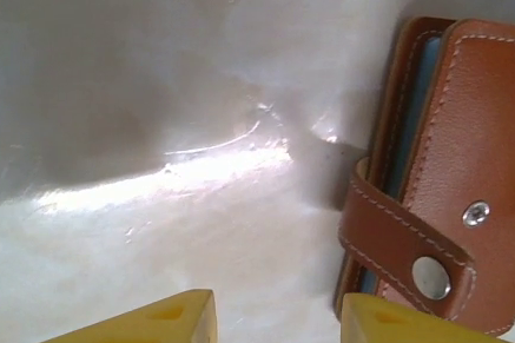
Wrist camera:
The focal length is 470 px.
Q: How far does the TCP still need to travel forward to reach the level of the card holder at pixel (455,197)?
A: Counting only the direction the gripper points, the card holder at pixel (455,197) is ahead of the jaw tips by 3.9 cm.
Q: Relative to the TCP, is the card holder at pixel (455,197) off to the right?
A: yes
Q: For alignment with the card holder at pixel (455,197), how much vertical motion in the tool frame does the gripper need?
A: In the wrist camera image, the vertical offset of the card holder at pixel (455,197) from the gripper's pointing line is 0.4 cm up.
